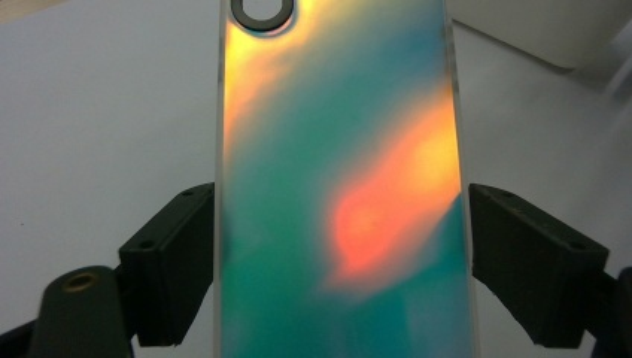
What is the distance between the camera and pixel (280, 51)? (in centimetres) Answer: It's roughly 8.5 cm from the lens.
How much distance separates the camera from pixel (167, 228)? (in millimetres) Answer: About 70 mm.
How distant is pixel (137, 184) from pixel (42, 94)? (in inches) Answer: It comes to 4.6 in.
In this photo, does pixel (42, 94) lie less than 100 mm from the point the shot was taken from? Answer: no
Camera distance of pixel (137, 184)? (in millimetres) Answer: Depth: 189 mm.
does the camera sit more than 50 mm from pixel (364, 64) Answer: yes
